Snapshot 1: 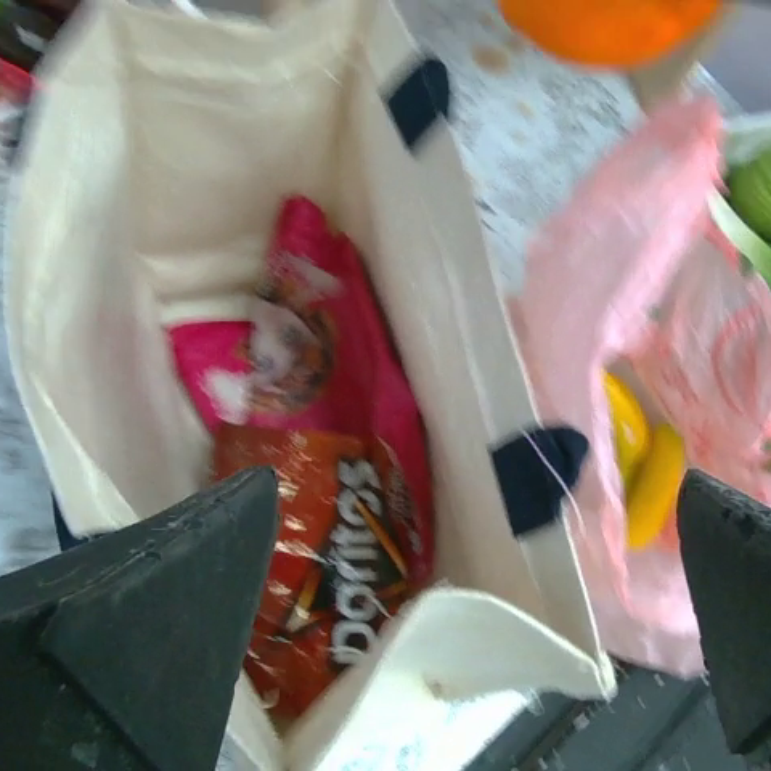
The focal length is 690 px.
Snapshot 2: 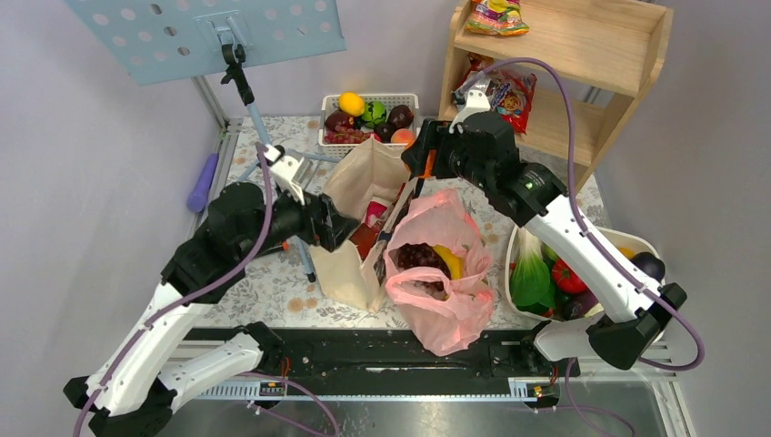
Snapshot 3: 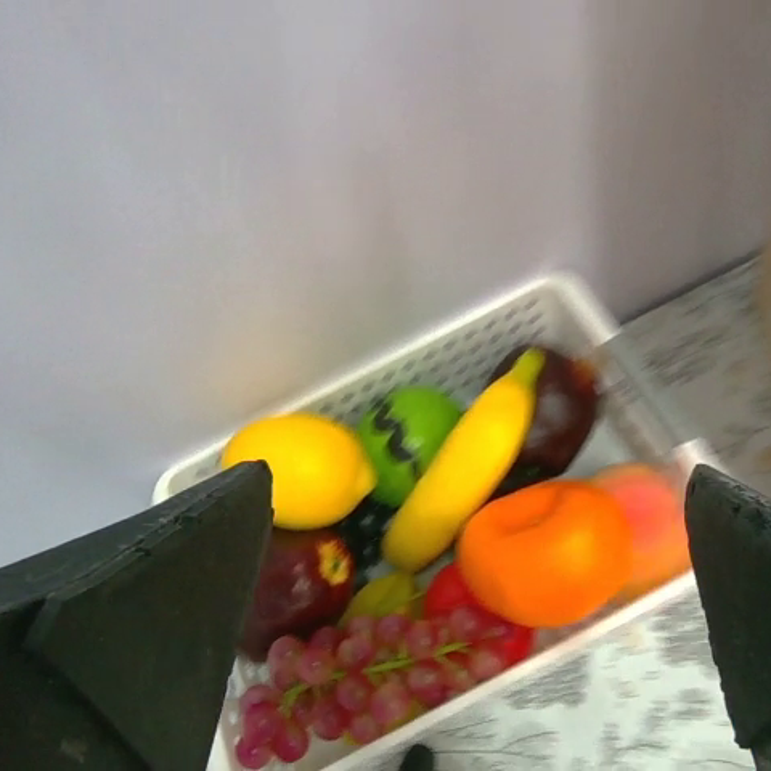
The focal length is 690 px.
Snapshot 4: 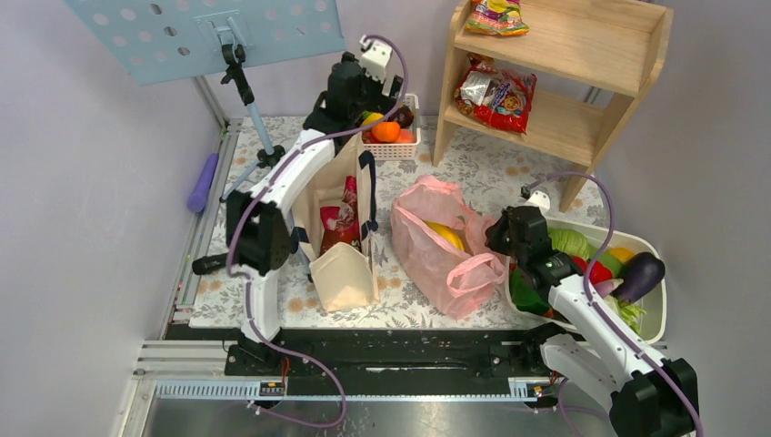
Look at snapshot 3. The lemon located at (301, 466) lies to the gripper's left.
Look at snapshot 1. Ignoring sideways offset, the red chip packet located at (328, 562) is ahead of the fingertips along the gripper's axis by 0.105 m.
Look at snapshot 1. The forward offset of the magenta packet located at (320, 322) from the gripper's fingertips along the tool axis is 0.256 m.
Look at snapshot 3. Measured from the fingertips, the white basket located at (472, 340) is 0.309 m away.
